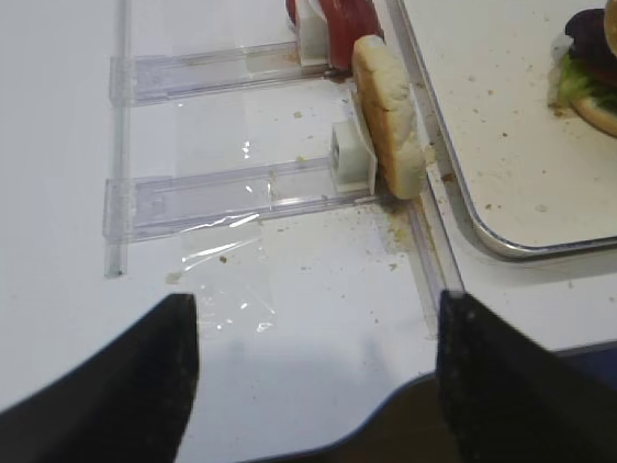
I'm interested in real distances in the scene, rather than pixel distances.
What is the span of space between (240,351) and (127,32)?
0.283 metres

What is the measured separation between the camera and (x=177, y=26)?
17.07 inches

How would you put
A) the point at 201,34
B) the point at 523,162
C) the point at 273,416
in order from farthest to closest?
1. the point at 201,34
2. the point at 523,162
3. the point at 273,416

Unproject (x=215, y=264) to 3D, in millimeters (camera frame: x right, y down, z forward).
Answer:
(-58, 21, 337)

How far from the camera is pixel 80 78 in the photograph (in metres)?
0.411

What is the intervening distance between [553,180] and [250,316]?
21.5 centimetres

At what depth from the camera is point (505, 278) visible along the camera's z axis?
324 mm

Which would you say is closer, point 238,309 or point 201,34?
point 238,309

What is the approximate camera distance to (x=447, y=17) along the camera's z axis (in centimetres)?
42.8

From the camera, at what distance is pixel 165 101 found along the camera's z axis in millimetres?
401

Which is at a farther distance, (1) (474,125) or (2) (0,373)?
(1) (474,125)

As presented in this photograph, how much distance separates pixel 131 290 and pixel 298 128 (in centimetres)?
15.9

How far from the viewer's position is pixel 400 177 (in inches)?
11.88

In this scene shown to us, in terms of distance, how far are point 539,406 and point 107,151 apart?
35.9cm

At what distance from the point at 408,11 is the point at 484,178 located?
0.167 meters

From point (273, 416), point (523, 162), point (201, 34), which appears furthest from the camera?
point (201, 34)

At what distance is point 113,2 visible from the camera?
1.474ft

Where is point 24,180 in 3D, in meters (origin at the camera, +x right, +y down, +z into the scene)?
(-0.193, -0.035, 0.369)

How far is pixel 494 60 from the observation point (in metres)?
0.405

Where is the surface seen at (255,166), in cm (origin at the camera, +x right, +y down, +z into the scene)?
(-3.7, -4.5, 37.2)

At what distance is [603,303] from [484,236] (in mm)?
78

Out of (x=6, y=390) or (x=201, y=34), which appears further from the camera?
(x=201, y=34)

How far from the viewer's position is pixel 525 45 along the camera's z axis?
1.355ft
